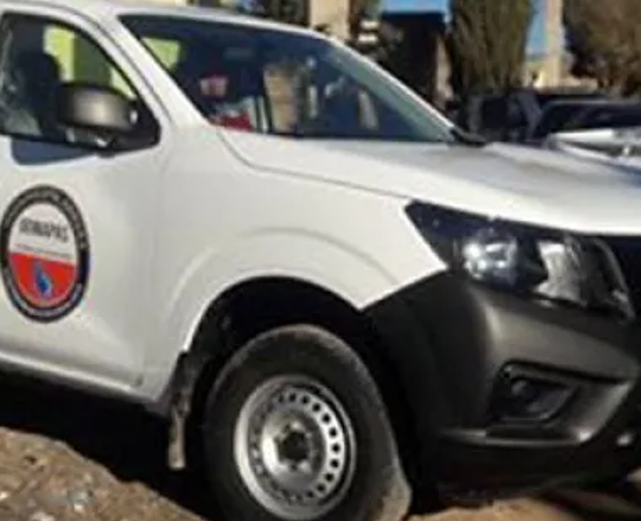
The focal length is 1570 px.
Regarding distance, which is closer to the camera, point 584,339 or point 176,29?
point 584,339

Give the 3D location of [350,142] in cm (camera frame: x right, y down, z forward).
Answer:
(11, -43, 575)

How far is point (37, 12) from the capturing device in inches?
250

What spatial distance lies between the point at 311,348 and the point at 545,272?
2.71 feet

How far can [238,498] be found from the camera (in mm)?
5464

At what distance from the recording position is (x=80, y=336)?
232 inches

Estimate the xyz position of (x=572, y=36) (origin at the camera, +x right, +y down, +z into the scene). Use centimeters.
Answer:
(688, -614, 4365)

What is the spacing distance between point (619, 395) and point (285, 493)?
118 centimetres

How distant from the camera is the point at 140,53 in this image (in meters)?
5.93

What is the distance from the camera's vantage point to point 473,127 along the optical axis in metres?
11.1

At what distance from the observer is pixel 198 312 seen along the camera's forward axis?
556 cm

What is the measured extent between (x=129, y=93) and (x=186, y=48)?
0.43 m

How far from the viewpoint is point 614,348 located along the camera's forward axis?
5.01 meters

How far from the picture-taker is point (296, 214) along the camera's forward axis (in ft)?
17.4

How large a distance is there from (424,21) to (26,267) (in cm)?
2961

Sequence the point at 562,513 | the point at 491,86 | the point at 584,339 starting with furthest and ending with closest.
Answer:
the point at 491,86 → the point at 562,513 → the point at 584,339

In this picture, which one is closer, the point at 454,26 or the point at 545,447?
the point at 545,447

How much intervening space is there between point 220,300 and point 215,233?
24cm

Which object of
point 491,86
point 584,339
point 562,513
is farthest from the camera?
point 491,86

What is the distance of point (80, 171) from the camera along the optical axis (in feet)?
19.2

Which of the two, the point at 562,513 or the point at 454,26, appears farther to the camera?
the point at 454,26

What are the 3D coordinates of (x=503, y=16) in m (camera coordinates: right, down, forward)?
(4.02, -5.39, 35.01)

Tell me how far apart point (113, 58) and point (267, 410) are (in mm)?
1532
